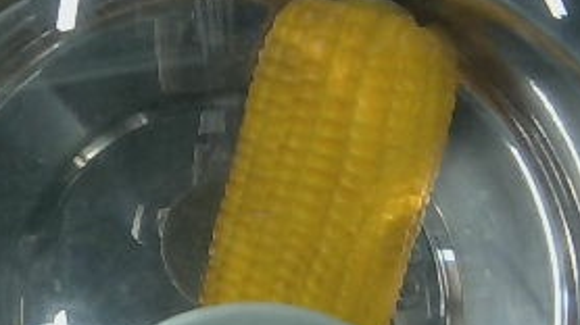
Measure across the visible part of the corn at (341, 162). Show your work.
Real size ≈ 4.9 cm
Edges: (240, 137), (432, 185)
Size in the image = √((432 - 240)² + (185 - 137)²) = 198 px
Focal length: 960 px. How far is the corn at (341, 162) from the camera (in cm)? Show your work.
Distance from the camera = focal length · real size / size in the image = 960 · 4.9 / 198 = 23.8 cm
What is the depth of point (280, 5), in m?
0.241
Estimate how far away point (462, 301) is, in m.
0.288
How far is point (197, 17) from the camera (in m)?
0.252
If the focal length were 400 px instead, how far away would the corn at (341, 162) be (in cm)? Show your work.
Distance from the camera = focal length · real size / size in the image = 400 · 4.9 / 198 = 9.9 cm
